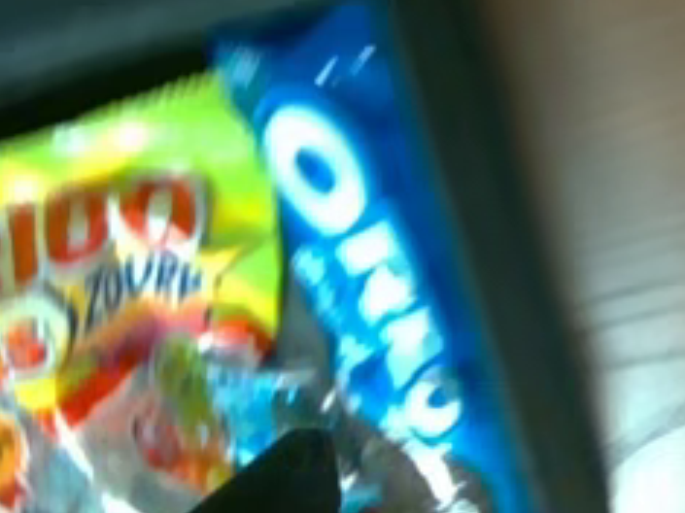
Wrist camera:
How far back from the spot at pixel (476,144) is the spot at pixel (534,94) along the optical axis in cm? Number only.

3.3

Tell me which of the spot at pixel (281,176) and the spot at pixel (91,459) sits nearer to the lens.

spot at pixel (281,176)

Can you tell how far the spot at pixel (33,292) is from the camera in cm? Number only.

25.1

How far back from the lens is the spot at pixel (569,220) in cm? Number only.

25.1

